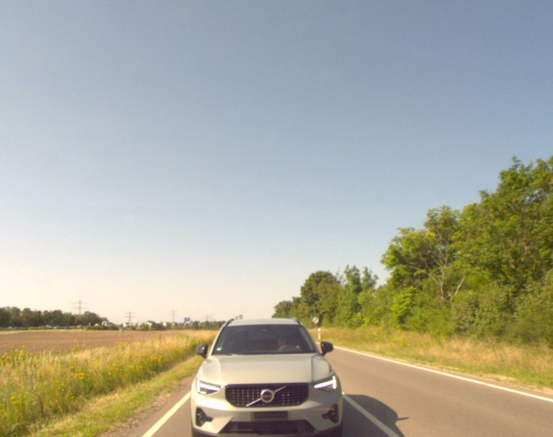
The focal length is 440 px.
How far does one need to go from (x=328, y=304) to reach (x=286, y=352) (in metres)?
48.3

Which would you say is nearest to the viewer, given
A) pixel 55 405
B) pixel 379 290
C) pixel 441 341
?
pixel 55 405

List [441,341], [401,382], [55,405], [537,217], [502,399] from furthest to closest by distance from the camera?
1. [441,341]
2. [537,217]
3. [401,382]
4. [502,399]
5. [55,405]

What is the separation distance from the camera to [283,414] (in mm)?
4573

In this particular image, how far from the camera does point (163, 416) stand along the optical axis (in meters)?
7.49

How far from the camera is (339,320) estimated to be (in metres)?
47.9

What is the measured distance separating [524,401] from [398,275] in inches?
800

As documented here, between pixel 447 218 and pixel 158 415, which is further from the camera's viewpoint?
pixel 447 218

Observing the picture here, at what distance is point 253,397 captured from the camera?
449 centimetres

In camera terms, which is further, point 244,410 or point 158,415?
point 158,415

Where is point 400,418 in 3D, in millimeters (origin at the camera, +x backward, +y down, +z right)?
(-6970, 3355, 2105)

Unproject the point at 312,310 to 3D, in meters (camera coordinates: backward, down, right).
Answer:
(-63.17, 13.39, 5.15)

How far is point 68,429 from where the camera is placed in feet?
21.0

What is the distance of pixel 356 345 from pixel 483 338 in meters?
12.6

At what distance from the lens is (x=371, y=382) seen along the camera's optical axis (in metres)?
11.3

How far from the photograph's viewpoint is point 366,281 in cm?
4101

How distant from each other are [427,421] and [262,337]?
3128 mm

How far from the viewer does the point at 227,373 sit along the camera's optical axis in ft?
16.8

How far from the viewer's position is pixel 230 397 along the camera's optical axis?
444 centimetres

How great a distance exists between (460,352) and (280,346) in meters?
13.5

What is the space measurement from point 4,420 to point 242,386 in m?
4.51

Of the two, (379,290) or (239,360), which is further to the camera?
(379,290)

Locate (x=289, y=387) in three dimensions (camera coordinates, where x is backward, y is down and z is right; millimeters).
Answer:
(-4680, 1880, 147)
